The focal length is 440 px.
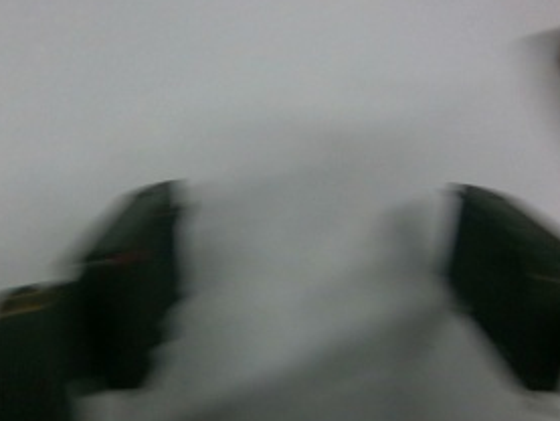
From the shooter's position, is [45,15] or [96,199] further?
[45,15]

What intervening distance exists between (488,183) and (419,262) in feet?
0.100

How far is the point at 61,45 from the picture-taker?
0.132m

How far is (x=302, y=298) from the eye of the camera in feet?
0.332

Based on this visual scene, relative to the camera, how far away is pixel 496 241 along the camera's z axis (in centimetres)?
7.3

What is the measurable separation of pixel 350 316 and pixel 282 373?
0.020 meters

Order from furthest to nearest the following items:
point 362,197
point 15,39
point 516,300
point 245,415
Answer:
point 15,39
point 362,197
point 245,415
point 516,300

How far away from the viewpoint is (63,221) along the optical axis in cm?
10.8

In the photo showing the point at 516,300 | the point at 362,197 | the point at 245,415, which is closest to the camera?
the point at 516,300

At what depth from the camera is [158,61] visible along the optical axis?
0.130 m

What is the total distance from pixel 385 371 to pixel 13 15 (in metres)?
0.151

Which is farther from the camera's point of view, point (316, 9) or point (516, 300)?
point (316, 9)

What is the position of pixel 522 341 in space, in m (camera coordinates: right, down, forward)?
(0.036, 0.019, 0.066)

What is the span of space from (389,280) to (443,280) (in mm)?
12

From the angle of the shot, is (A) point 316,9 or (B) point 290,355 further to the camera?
(A) point 316,9

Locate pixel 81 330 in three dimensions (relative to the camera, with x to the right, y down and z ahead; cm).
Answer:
(-2.7, 1.7, 6.0)

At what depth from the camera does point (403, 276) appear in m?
0.104

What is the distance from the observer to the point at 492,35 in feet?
0.454

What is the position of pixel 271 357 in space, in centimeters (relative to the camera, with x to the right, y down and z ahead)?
(-0.2, 3.2, 9.6)

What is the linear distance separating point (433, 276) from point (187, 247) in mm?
59

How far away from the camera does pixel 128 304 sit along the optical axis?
62mm

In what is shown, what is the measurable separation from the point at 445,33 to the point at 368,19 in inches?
0.97

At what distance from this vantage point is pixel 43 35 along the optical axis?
13.4 cm
